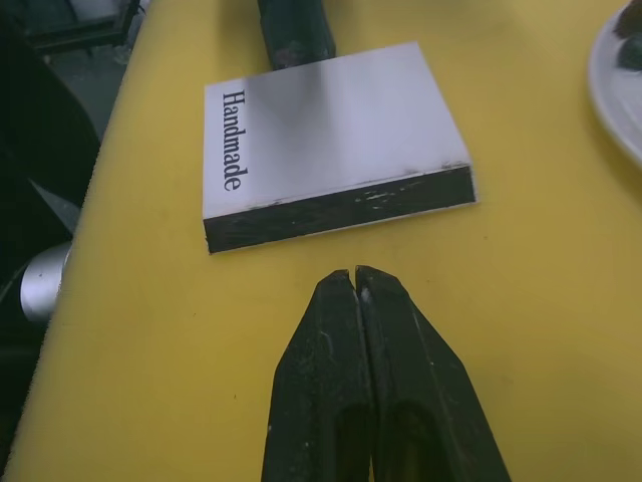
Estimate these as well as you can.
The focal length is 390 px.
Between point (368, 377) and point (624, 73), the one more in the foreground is point (368, 377).
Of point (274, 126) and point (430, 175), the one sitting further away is point (274, 126).
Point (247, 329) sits 111 millimetres from the camera.
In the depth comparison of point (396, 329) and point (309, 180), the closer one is point (396, 329).
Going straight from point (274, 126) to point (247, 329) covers 74 millimetres.
